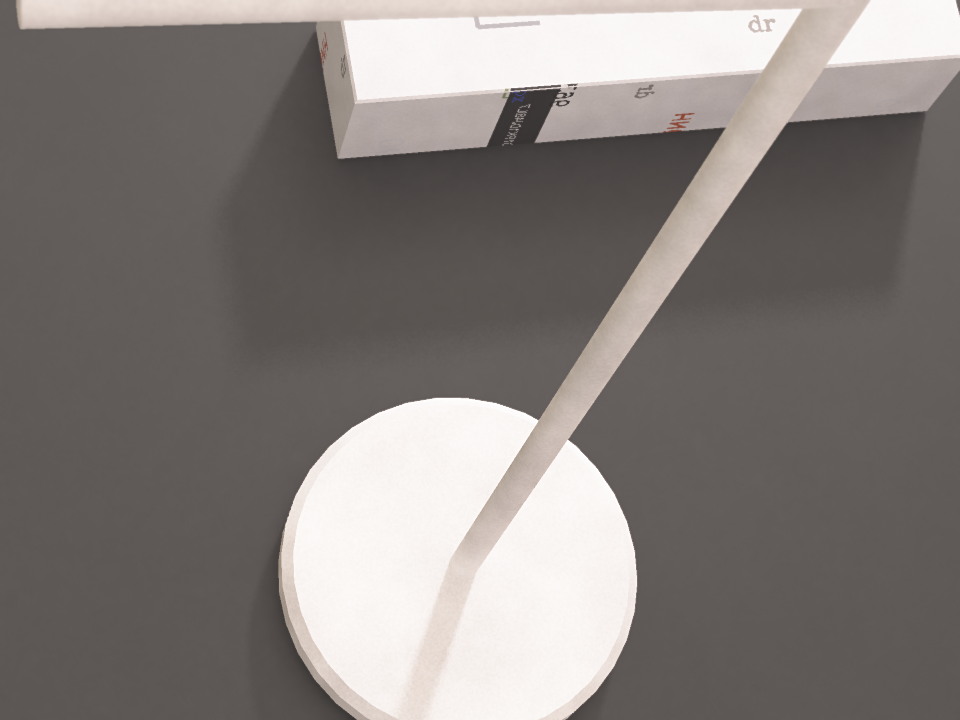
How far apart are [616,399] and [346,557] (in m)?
0.101

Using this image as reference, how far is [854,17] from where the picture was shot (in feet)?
1.230

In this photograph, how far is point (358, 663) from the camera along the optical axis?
0.665m

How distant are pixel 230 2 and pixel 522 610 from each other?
36.0 cm

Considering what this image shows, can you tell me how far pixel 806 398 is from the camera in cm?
73.3

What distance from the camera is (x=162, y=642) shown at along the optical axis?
0.671m

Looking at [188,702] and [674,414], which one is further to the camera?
[674,414]

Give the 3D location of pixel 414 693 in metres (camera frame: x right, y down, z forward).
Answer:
(-0.018, 0.091, 0.665)

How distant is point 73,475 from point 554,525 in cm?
13.6

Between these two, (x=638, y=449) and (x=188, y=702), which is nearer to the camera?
(x=188, y=702)

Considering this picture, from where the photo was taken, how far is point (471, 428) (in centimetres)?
69.5

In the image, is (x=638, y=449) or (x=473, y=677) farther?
(x=638, y=449)

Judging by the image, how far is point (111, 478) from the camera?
0.684 metres

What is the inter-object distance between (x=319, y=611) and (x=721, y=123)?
0.206m

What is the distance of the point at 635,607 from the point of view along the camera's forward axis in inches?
27.55

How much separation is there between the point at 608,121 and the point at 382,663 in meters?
0.185

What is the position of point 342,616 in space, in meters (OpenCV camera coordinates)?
(-0.038, 0.071, 0.668)

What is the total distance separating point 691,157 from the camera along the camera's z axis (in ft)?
2.475

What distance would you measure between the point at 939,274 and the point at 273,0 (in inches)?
17.62

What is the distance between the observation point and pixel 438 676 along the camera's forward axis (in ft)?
2.190

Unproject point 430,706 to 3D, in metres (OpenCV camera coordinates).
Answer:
(-0.014, 0.095, 0.664)
